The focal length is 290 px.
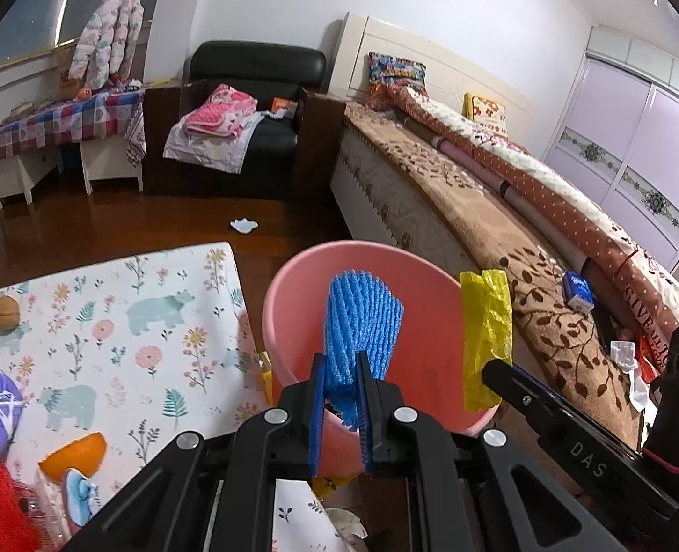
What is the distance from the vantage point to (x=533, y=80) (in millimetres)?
1650

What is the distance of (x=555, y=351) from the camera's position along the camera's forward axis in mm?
323

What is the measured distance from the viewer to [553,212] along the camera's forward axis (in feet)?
1.725

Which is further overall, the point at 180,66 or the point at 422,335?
the point at 180,66

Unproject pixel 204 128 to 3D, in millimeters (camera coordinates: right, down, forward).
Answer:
(-550, -607, 980)

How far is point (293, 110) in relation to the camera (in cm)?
130.3

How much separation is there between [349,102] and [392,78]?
326mm

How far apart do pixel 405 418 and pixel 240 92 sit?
61.95 inches

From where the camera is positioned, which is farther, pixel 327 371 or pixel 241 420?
pixel 241 420

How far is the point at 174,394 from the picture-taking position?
17.4cm

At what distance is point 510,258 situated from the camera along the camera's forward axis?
1.487 feet

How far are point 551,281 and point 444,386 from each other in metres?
0.311

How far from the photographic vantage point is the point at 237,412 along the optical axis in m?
0.174

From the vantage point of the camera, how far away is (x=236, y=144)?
107.1 centimetres

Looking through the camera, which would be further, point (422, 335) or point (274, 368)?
point (422, 335)

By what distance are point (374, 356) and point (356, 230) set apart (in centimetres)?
94.4

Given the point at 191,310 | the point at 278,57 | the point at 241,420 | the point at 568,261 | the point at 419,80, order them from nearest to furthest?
1. the point at 241,420
2. the point at 191,310
3. the point at 568,261
4. the point at 278,57
5. the point at 419,80

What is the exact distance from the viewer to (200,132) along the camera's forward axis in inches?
39.13

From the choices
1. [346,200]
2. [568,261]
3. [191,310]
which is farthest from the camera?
[346,200]

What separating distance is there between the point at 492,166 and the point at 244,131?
38.19 inches

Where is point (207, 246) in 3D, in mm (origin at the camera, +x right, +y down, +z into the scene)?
(-139, -31, 280)

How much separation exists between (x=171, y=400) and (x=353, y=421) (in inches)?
5.48

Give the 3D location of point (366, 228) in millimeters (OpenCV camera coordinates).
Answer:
(91, -162, 977)
